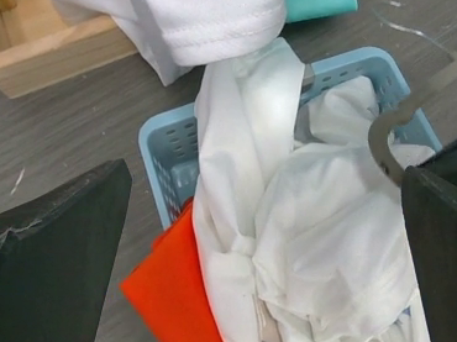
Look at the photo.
In image coordinates, the gripper lies on the following side of the orange cloth at <166, 290>: right.
Side of the gripper the light blue basket at <168, 135> is on (as seen in the image): left
The way the orange cloth at <166, 290> must go, vertically in the frame, to land at the light blue basket at <168, 135> is up.
